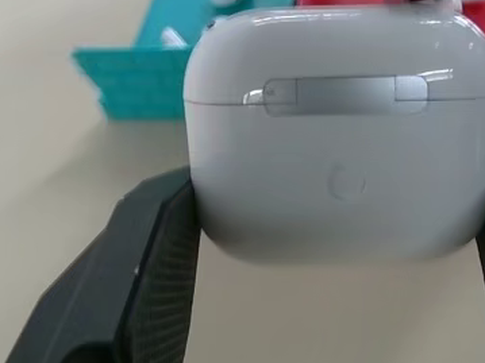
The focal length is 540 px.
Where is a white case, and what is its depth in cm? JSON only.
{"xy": [343, 136], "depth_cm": 8.5}
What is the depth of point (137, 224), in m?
0.076
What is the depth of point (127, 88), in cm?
23.3
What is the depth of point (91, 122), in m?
0.245
